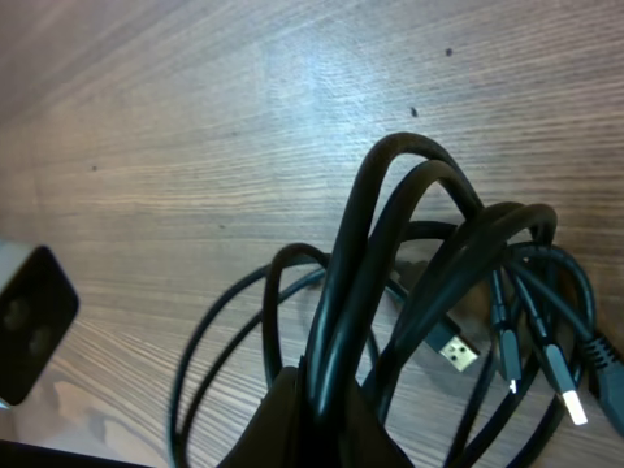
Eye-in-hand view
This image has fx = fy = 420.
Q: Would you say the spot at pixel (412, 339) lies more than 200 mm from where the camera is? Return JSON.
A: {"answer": false}
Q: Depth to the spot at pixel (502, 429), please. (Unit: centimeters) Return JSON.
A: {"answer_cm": 19.6}
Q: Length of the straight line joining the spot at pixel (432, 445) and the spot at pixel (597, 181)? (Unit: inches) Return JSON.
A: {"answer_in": 6.0}
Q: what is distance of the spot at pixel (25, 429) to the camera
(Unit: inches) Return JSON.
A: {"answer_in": 26.1}
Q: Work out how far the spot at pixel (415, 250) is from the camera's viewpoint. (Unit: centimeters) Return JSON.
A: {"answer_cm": 20.9}
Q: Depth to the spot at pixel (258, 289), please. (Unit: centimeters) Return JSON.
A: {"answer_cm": 28.4}
